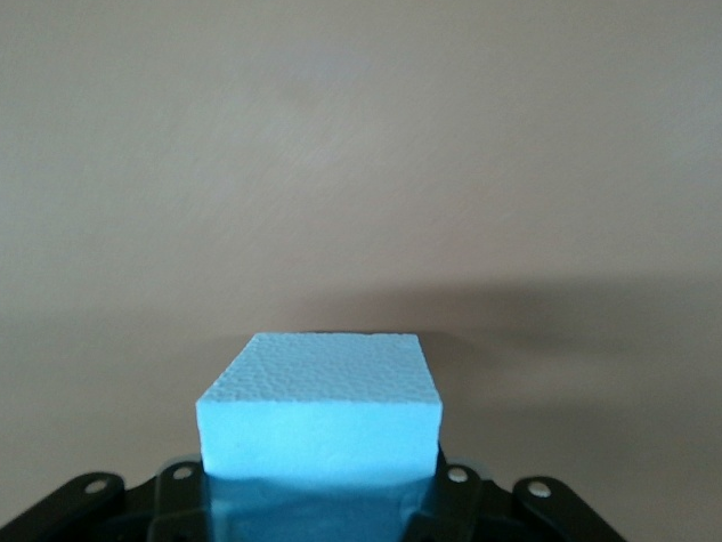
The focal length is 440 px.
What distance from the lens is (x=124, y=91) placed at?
19.1cm

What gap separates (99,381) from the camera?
8.09 inches

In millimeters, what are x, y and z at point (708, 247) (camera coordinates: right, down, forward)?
(139, -10, 174)

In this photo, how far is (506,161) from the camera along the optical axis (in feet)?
0.58

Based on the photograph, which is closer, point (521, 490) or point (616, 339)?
point (521, 490)

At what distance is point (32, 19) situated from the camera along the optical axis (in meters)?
0.19

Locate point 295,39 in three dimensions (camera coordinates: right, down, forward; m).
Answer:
(-0.027, -0.096, 0.182)

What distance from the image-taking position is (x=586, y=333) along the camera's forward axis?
0.596 feet

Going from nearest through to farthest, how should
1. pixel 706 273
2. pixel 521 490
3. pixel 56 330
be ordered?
pixel 521 490, pixel 706 273, pixel 56 330

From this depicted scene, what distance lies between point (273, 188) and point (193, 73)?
6.0cm

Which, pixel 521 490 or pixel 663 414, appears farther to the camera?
pixel 663 414

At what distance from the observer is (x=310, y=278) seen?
0.19m

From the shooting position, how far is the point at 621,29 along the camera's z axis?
0.17m

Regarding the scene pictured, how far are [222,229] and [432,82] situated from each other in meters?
0.11

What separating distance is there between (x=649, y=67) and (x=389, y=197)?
0.370ft

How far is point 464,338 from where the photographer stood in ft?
0.61

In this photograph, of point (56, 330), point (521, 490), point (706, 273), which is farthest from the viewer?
point (56, 330)

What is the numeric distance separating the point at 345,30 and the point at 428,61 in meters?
0.04

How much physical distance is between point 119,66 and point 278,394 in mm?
166

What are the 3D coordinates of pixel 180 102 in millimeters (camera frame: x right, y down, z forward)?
(-77, -72, 189)

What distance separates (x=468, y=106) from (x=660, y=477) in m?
0.18

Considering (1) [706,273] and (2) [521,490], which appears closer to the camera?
(2) [521,490]

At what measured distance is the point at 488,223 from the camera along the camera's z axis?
0.18 meters
